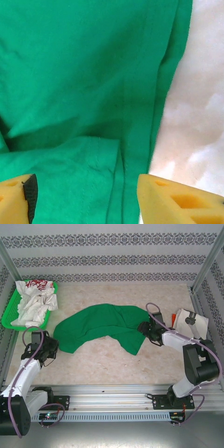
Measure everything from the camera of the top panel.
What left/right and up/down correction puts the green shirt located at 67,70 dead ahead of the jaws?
16 mm left / 37 mm up
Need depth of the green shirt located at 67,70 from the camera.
161 mm
